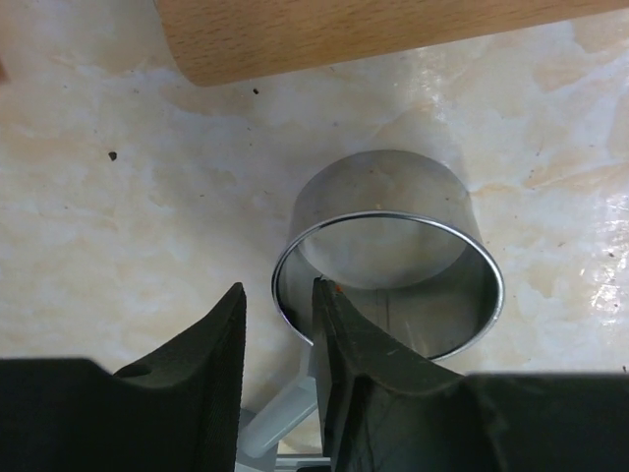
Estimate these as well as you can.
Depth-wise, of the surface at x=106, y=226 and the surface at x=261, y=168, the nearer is the surface at x=261, y=168.
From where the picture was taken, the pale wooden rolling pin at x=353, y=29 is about 9.1cm away.
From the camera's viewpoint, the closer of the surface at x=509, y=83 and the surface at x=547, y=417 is the surface at x=547, y=417.
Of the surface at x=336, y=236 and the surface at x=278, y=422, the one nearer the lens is the surface at x=336, y=236.
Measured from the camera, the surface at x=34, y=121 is 14.2cm away.
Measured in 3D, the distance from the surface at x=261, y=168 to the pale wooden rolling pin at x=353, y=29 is 6.6cm.
